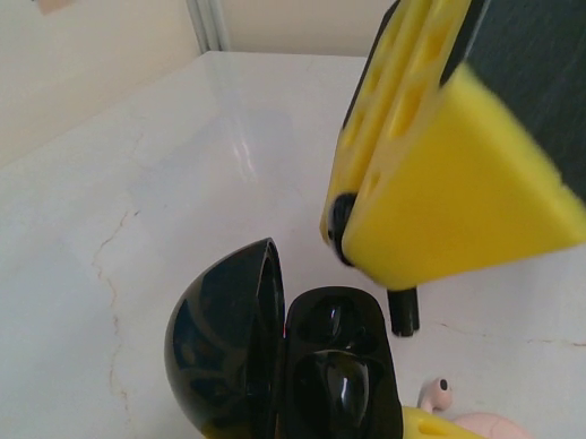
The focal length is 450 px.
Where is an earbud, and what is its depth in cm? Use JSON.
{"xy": [436, 393], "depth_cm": 22.2}
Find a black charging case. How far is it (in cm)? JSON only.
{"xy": [244, 368], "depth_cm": 7.2}
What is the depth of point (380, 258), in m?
0.082
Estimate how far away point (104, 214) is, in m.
0.391
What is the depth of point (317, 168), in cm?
41.5
